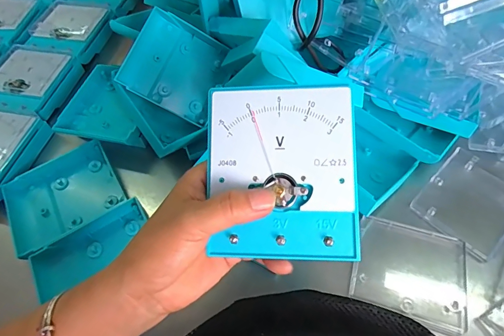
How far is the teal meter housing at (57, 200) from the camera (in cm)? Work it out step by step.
Edges: (8, 224), (114, 172)
Actual size ≈ 13.3 cm
Size in pixels = √((114 − 8)² + (224 − 172)²) = 118 px
Focal length ≈ 360 px
Depth = focal length × actual size / size in pixels = 360 × 13.3 / 118 = 40.6 cm
